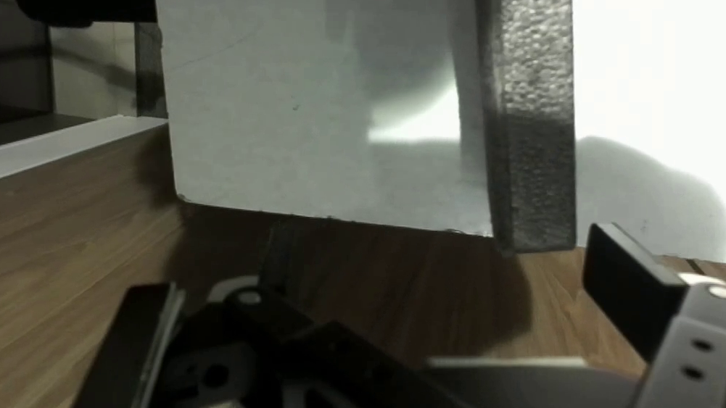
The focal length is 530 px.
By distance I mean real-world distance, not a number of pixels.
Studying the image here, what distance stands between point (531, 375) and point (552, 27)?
0.128 m

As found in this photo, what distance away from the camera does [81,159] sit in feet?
2.804

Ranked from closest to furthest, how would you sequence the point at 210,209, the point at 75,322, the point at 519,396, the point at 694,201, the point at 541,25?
the point at 519,396 → the point at 541,25 → the point at 694,201 → the point at 75,322 → the point at 210,209

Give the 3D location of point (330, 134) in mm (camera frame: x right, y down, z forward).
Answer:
(-16, -33, 251)

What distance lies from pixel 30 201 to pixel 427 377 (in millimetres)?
736

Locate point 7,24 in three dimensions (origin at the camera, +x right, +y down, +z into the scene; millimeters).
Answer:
(-740, -375, 1081)

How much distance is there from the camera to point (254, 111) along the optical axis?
257mm

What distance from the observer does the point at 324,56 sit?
0.240m

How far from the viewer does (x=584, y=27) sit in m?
0.211

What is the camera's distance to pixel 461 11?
0.220 m

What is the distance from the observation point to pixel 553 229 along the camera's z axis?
0.196 metres

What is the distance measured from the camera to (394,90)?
23.7 cm

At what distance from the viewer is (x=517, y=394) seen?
0.090m

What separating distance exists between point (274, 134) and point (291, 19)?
5.5 cm

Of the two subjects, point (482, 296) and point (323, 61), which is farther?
point (482, 296)

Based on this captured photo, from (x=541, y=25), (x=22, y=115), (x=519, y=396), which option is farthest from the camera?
(x=22, y=115)

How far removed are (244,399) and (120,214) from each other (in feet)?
1.995

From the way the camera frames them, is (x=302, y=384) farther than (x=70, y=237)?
No

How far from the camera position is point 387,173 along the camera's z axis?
0.250 m

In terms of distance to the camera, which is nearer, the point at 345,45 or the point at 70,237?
the point at 345,45

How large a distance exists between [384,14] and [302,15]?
0.038 meters

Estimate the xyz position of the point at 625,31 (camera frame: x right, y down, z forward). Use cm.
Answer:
(10.2, -6.8, 20.9)

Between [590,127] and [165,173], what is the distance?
28.03 inches
